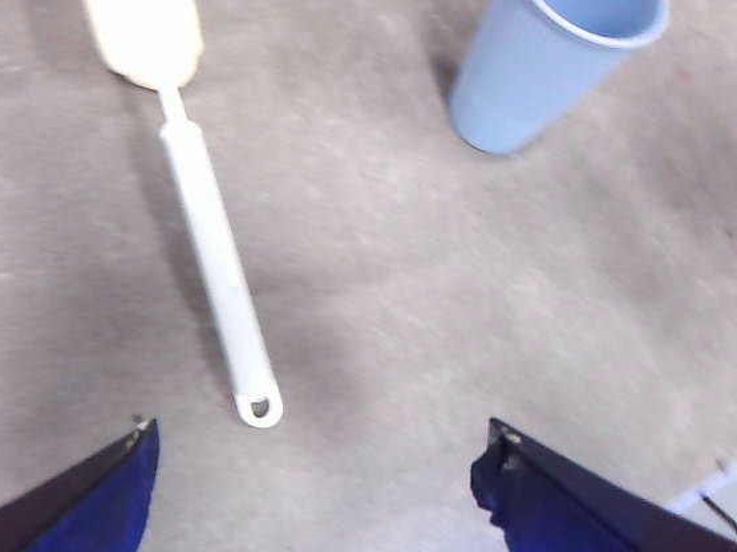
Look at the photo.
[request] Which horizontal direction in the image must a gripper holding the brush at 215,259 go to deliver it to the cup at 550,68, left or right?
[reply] Right.
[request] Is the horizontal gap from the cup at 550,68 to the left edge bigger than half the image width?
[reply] Yes.
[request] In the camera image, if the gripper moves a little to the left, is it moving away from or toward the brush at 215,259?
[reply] Toward.
